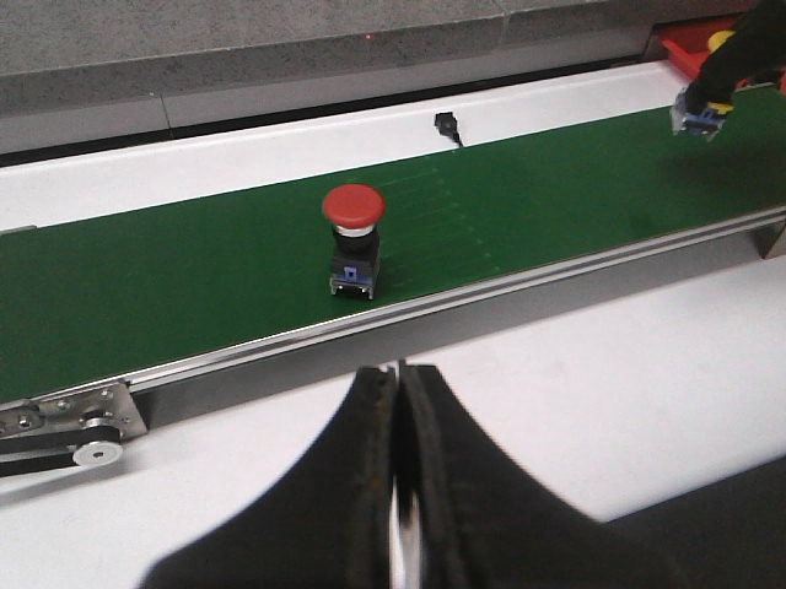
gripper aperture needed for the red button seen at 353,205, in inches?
1.4 inches
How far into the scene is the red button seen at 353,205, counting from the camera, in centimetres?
Depth: 35.9 centimetres.
